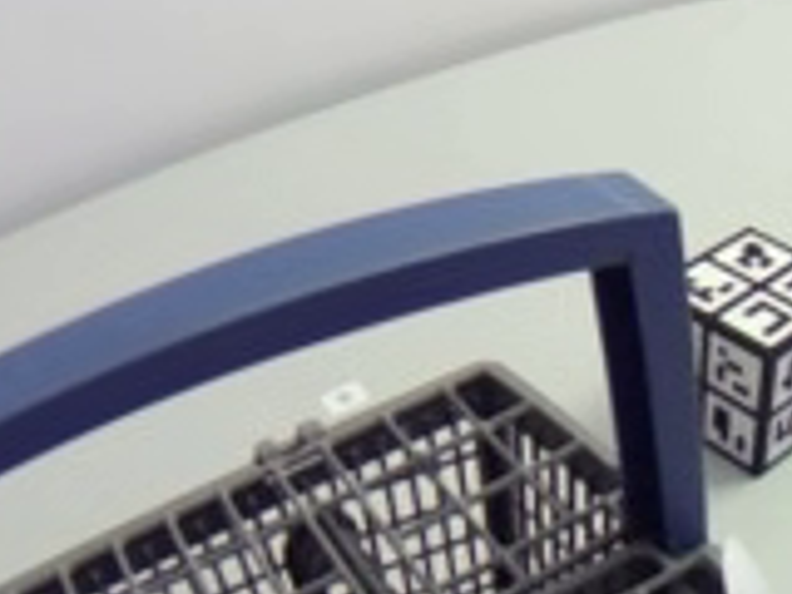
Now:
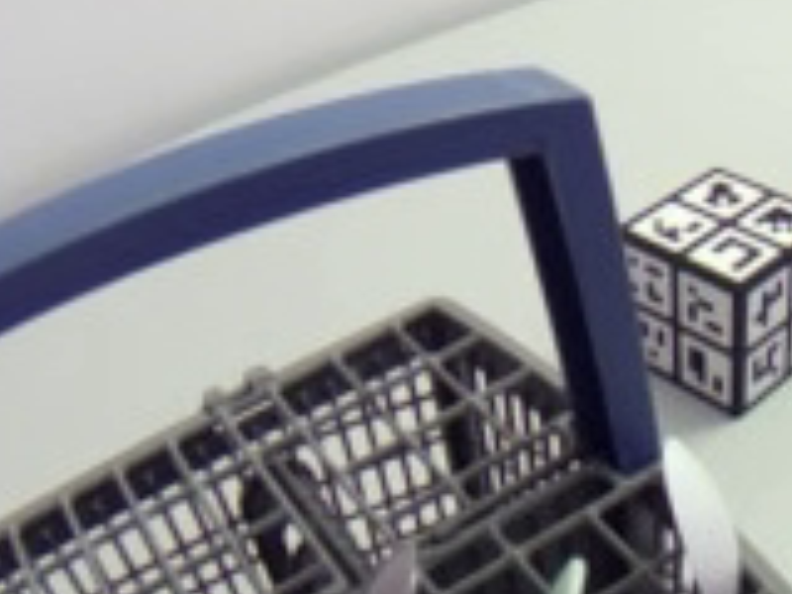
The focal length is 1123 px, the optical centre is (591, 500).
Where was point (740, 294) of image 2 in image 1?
[769, 359]
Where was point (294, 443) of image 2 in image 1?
[342, 497]
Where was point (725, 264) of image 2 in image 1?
[756, 329]
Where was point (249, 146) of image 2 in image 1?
[352, 248]
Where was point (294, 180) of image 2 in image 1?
[396, 287]
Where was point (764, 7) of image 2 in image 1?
out of view
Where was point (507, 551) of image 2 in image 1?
out of view
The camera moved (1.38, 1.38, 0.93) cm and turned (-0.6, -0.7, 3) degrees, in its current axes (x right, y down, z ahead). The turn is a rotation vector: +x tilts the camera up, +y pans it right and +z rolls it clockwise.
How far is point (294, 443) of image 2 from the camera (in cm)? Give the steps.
Match in image 1: (342, 497)
Lens distortion: too large to triangulate
Estimated depth ≈ 24.7 cm
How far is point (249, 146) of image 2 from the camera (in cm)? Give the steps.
Match in image 1: (352, 248)
Lens distortion: too large to triangulate
Estimated depth ≈ 14.9 cm
